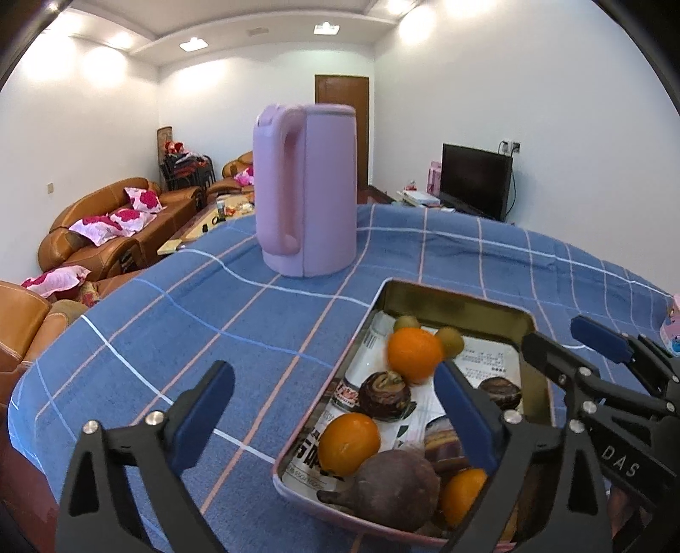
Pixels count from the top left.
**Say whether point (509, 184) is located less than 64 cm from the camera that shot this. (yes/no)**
no

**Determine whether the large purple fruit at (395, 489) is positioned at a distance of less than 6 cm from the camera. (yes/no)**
no

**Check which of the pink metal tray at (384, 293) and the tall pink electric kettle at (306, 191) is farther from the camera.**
the tall pink electric kettle

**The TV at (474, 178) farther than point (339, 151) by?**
Roughly 122.4 cm.

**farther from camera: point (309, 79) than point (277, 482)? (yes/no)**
yes

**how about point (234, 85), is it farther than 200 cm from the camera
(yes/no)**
yes

